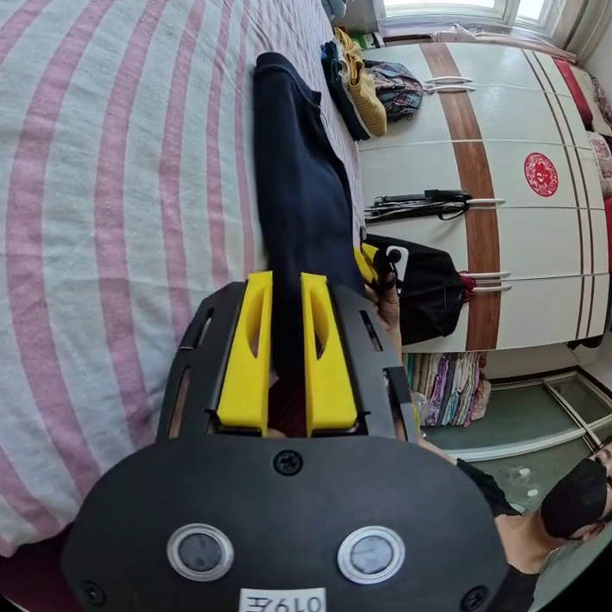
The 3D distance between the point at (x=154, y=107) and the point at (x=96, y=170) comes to six centimetres.
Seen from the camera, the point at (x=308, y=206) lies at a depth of twenty-five centimetres.
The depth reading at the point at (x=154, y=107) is nine centimetres.
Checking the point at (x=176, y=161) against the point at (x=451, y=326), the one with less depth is the point at (x=176, y=161).
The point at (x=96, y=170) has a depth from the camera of seven centimetres.
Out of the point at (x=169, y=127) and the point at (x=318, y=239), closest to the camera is the point at (x=169, y=127).
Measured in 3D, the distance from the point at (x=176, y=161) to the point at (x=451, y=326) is one hundred eighty-two centimetres.
